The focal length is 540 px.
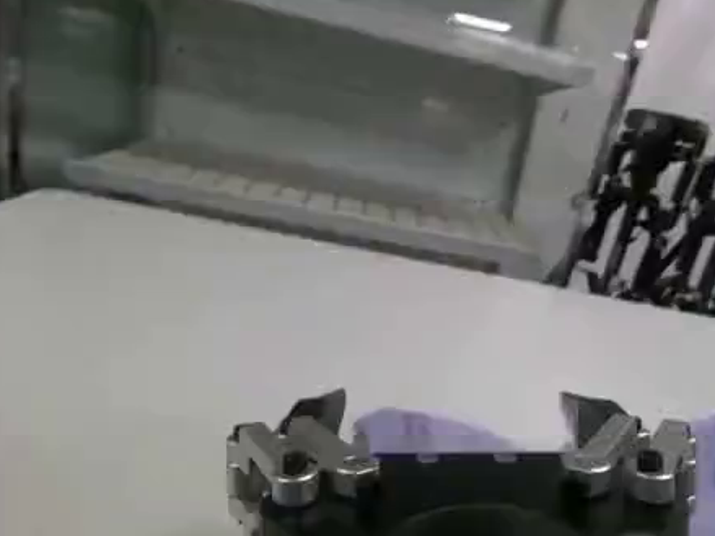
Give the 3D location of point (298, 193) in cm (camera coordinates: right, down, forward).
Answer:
(-11.8, -15.6, 114.6)

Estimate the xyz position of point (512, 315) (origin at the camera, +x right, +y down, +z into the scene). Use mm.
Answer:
(163, 50, 549)

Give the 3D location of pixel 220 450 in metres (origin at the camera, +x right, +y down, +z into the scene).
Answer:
(-0.071, 0.097, 0.294)

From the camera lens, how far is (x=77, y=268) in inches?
18.49

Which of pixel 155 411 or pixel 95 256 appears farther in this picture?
pixel 95 256

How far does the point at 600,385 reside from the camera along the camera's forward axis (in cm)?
43.6

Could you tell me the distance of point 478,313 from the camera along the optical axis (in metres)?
0.54

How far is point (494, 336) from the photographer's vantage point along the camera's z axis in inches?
19.21

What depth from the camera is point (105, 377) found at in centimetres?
33.7

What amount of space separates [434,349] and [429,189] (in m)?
0.98

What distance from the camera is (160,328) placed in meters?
0.40

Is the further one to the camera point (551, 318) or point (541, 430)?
point (551, 318)

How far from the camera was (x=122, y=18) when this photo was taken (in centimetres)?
116.9

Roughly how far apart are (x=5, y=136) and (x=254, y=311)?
683mm

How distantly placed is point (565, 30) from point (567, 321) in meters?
0.87

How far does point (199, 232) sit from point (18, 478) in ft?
1.23

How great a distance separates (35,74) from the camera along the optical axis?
36.10 inches

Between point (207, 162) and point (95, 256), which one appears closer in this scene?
point (95, 256)

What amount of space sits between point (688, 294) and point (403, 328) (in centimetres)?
102.7

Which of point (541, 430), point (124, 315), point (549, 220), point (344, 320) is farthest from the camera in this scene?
point (549, 220)

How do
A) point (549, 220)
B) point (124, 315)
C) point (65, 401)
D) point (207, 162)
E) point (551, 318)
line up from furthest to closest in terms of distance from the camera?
point (207, 162)
point (549, 220)
point (551, 318)
point (124, 315)
point (65, 401)

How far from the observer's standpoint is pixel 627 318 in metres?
0.60

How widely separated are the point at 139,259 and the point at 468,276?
0.35 meters
